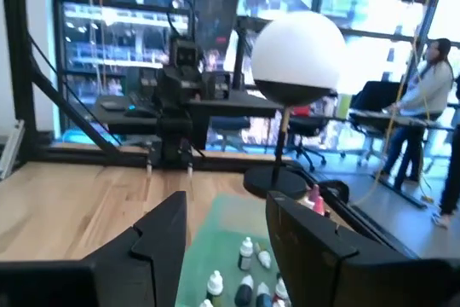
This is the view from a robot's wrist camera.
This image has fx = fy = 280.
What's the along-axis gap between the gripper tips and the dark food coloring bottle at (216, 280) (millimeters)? Around 158 mm.
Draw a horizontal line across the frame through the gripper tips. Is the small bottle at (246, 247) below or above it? Below.
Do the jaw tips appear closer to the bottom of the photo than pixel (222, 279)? No.
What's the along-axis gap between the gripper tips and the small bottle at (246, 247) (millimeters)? Around 228 mm.
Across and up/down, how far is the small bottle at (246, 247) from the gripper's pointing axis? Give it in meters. Right by 0.054 m / down by 0.210 m.
